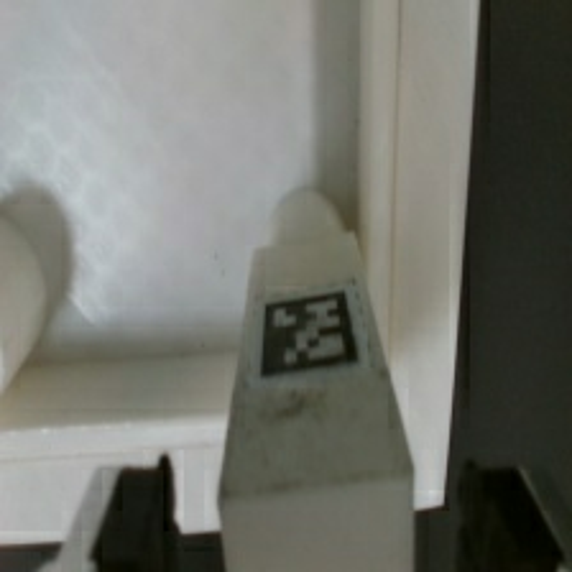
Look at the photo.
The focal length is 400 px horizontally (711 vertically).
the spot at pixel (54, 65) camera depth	13.3 cm.
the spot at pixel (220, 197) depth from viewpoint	14.3 cm.
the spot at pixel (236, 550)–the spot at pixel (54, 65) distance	11.6 cm.
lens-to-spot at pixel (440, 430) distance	13.4 cm.
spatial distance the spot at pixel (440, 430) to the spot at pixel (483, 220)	4.7 cm.
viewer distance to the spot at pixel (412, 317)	12.5 cm.
